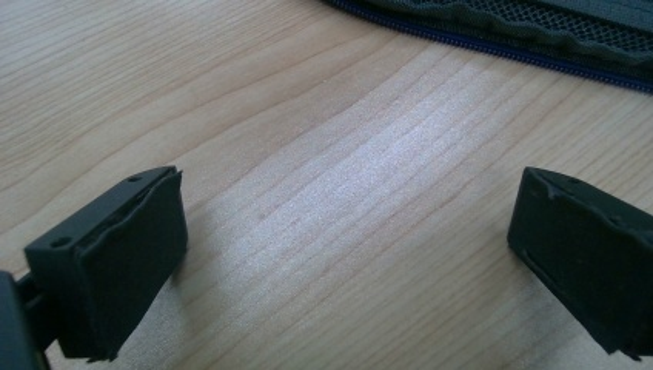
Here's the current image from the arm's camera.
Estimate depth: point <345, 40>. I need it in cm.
12.7

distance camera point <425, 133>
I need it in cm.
11.3

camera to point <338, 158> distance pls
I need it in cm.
10.9

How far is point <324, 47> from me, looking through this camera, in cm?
12.6

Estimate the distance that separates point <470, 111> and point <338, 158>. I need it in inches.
2.0

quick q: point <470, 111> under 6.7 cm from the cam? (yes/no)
No

